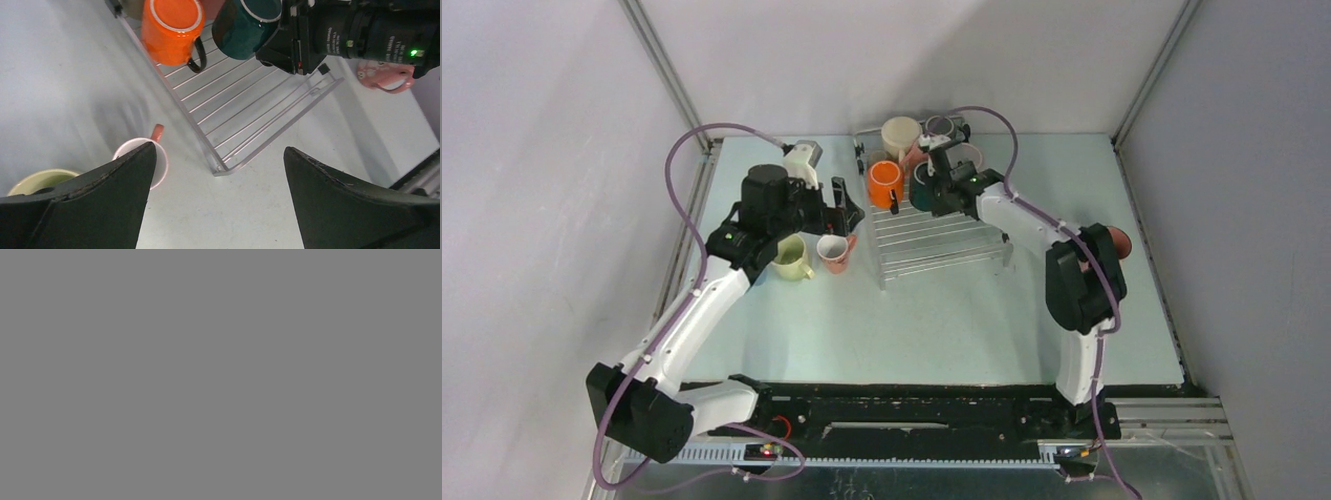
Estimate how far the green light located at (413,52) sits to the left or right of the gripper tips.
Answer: From here, 17.4 cm to the right.
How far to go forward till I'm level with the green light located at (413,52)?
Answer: It's 9.5 cm.
